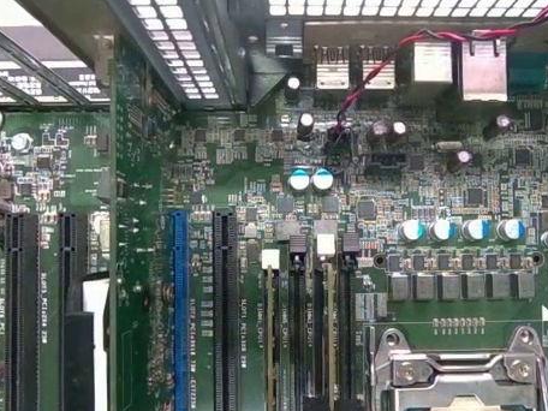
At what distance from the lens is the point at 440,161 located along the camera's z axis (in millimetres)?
197

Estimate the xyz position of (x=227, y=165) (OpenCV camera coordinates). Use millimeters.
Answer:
(-19, -16, 200)

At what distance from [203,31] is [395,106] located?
9.5 centimetres

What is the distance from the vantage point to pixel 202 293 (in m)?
0.194

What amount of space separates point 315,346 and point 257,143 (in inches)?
3.40

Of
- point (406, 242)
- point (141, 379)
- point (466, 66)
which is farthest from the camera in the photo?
point (406, 242)

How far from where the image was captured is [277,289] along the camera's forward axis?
19.1 cm

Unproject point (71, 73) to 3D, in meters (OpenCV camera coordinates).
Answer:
(-0.085, -0.055, 0.207)

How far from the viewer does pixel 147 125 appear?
0.154 metres

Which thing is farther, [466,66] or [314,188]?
[314,188]

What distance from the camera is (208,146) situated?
0.660 ft

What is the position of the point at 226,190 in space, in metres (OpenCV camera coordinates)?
(-0.019, -0.006, 0.199)

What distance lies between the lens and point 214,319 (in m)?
0.191

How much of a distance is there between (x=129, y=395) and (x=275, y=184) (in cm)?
10.0

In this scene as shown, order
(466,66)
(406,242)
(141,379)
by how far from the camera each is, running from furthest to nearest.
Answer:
(406,242)
(466,66)
(141,379)

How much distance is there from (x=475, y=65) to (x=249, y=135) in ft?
0.298

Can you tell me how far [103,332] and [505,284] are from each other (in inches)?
5.87

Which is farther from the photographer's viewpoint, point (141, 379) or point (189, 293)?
point (189, 293)

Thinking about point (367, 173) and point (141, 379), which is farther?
point (367, 173)

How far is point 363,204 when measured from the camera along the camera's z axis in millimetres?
196

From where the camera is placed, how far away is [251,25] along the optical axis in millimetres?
171

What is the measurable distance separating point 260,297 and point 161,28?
0.108 m

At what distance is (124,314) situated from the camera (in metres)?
0.131
